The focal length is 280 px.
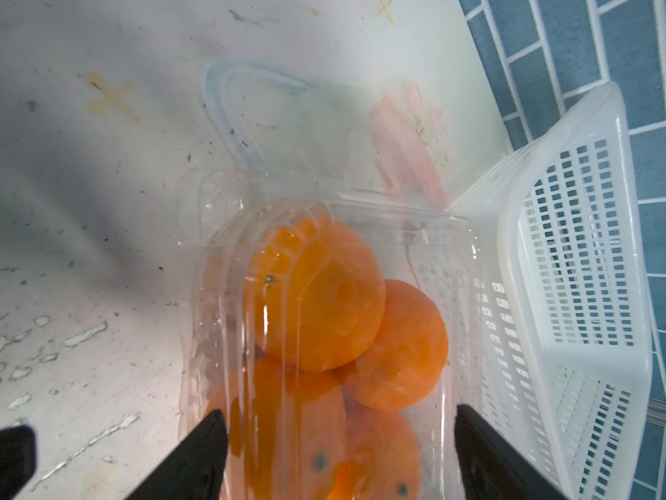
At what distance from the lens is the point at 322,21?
0.718 ft

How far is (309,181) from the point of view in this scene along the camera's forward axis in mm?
208

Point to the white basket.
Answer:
(578, 217)

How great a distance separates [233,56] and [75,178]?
0.364 ft

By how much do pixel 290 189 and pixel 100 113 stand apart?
0.106 metres

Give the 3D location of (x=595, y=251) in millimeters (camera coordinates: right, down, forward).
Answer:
(325, 2, 348)

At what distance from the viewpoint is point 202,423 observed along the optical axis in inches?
3.30

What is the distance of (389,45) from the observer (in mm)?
260

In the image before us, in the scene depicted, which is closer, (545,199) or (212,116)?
(212,116)

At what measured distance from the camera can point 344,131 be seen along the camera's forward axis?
0.228 m

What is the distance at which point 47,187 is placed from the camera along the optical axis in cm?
12.9

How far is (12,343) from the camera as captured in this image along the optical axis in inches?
4.73

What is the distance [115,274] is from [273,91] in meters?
0.142

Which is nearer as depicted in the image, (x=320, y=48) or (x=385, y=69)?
(x=320, y=48)

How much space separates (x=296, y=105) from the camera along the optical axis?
0.669 feet

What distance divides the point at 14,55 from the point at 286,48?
0.463 ft

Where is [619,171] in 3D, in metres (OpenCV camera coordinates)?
(0.300, -0.077, 0.297)

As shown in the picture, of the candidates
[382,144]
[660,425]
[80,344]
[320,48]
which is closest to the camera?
[80,344]
